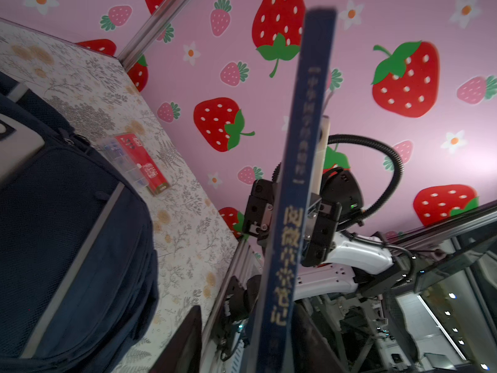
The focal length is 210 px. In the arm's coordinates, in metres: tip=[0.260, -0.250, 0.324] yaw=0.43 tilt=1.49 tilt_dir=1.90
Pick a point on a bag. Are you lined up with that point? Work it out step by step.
Bag: pixel (58, 290)
Where the gripper would land if it went straight down: below the image
Gap right in the image ≈ -0.038 m
Gap up in the image ≈ 0.093 m
Image right, in the arm's axes = (cos(yaw), sin(yaw)) = (cos(0.43), sin(0.43)) = (0.909, 0.417)
Image up, in the arm's axes = (-sin(yaw), cos(yaw)) = (-0.417, 0.909)
Move = gap right · image right + gap up · image up = -0.038 · (0.909, 0.417) + 0.093 · (-0.417, 0.909) = (-0.073, 0.069) m
Goal = tip + move = (0.260, -0.250) + (-0.073, 0.069) = (0.187, -0.181) m
Length of the move = √((-0.073)² + 0.069²) = 0.100 m
Lined up (within 0.02 m)? 0.100 ≥ 0.02, so no
